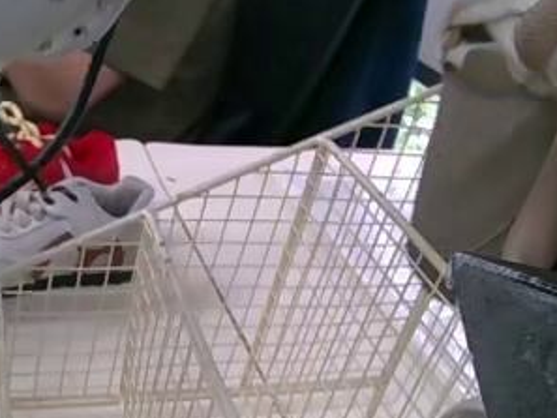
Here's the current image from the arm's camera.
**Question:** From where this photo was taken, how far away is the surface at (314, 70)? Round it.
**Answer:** It's 89cm away.

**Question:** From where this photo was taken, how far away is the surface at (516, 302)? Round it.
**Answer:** It's 9cm away.

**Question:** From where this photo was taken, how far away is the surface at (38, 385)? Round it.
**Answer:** It's 36cm away.

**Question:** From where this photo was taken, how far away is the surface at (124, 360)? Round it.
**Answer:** It's 37cm away.

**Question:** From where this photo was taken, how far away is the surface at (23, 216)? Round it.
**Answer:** It's 43cm away.

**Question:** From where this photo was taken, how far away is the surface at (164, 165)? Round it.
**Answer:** It's 62cm away.

